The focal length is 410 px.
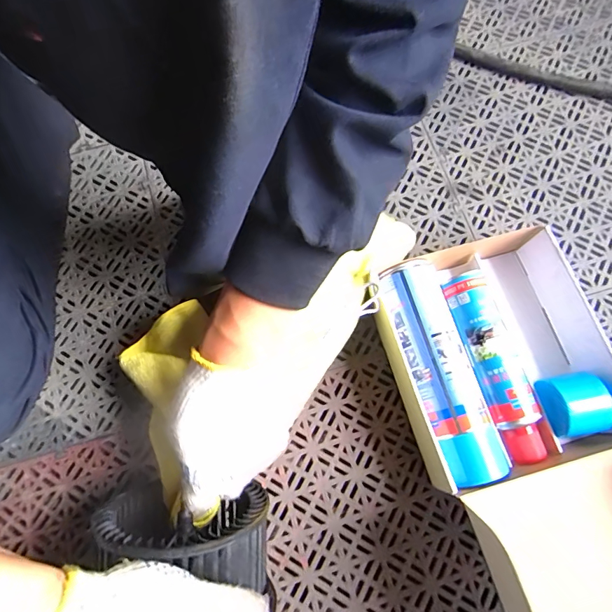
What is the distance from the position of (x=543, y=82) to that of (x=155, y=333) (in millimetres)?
653

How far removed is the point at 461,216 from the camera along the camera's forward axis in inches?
21.38

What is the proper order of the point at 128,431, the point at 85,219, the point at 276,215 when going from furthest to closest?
the point at 85,219, the point at 128,431, the point at 276,215

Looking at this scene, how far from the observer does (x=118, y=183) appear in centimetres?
57.3

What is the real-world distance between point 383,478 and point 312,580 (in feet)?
0.416

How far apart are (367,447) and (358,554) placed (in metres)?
0.108

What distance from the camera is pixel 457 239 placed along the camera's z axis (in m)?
0.534

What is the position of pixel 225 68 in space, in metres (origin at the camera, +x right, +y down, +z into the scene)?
(-0.026, -0.076, 0.129)

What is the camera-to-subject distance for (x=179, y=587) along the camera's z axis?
27.7cm

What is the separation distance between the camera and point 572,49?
2.041ft

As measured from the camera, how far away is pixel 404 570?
1.385 ft

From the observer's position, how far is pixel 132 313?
0.519m

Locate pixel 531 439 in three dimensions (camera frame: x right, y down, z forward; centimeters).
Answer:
(24.0, 14.2, 43.0)

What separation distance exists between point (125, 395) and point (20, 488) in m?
0.148

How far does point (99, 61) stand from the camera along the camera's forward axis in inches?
5.62

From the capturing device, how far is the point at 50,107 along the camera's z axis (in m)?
0.496

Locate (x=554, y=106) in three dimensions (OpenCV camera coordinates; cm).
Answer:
(35.9, -28.8, 58.6)

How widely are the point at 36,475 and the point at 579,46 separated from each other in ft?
3.134

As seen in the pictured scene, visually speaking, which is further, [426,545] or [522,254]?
[522,254]

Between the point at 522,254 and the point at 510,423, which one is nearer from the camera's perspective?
the point at 510,423

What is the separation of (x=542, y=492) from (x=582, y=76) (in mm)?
593

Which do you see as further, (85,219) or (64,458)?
(85,219)

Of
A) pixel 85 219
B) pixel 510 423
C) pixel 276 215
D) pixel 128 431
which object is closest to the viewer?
pixel 276 215
